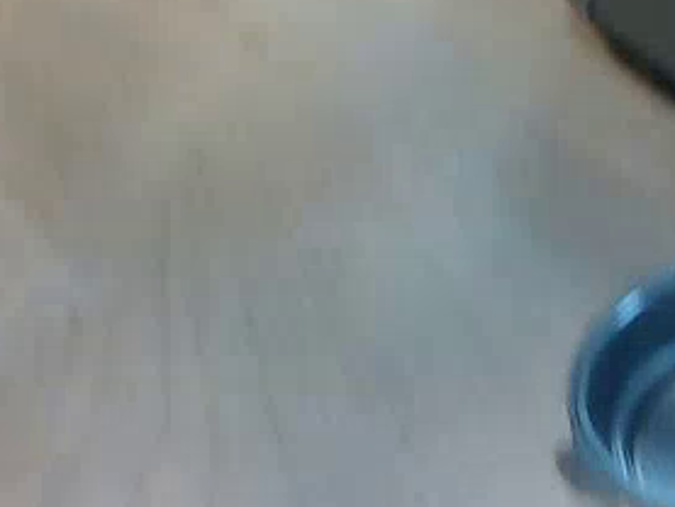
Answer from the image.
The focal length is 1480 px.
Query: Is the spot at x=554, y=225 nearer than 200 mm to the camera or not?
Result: No
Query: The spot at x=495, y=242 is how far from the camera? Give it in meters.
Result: 0.324 m
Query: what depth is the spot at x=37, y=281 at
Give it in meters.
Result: 0.348 m
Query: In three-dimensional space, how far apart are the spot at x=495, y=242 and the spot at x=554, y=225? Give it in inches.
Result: 0.5 in
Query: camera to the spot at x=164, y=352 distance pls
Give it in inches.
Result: 12.8 in
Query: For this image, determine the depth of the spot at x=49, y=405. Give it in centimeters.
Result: 32.4 cm
